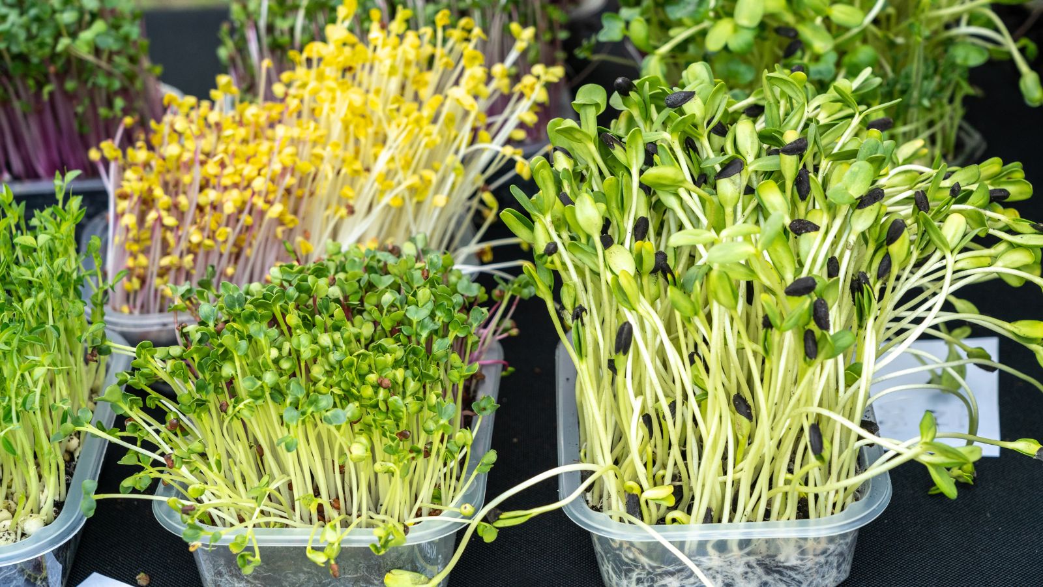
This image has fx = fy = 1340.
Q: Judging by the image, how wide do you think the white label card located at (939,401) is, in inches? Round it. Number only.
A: 2
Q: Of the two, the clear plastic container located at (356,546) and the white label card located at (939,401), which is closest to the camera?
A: clear plastic container
